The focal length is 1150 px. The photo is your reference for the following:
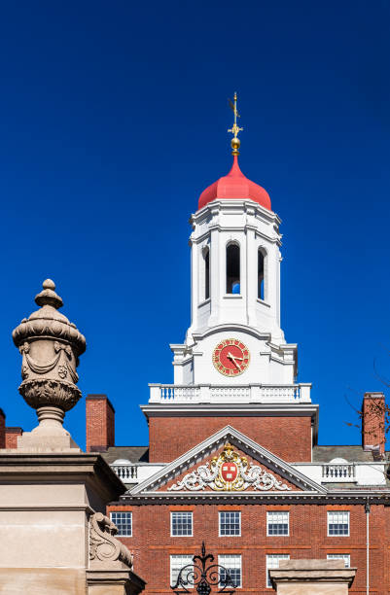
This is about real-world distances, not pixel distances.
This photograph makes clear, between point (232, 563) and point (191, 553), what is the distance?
2085 millimetres

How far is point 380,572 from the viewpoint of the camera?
55.0 meters

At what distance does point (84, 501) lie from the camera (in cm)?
1068

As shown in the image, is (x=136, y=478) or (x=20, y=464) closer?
(x=20, y=464)

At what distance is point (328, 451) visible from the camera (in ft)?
209

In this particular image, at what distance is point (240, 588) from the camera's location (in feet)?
181

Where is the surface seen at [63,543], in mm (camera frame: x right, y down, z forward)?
(-1201, 2255, 10547)

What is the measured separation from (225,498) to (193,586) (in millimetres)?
4632

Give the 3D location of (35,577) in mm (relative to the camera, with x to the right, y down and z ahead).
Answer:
(-1453, 2548, 10508)

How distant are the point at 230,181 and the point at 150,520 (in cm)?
2015

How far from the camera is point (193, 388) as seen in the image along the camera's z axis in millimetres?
59344

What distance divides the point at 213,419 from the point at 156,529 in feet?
20.7

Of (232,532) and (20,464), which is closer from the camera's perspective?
(20,464)

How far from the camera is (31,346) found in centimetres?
1123

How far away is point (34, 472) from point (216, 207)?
53543 mm

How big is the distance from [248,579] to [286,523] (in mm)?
3275

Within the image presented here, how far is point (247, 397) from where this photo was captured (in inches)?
2320

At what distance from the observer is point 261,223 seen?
6378cm

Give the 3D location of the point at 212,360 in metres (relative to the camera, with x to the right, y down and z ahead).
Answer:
(0.92, 3.29, 60.53)

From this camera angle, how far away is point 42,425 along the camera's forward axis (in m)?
11.2
